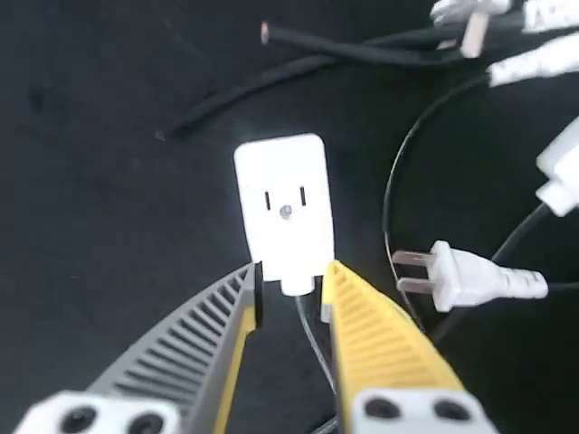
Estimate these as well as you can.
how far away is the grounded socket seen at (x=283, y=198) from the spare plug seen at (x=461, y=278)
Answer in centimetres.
Looks like 6.8cm.
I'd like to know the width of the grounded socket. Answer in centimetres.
Best guess: 3.1cm.
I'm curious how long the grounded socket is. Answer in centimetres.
Roughly 5.6cm at its longest.
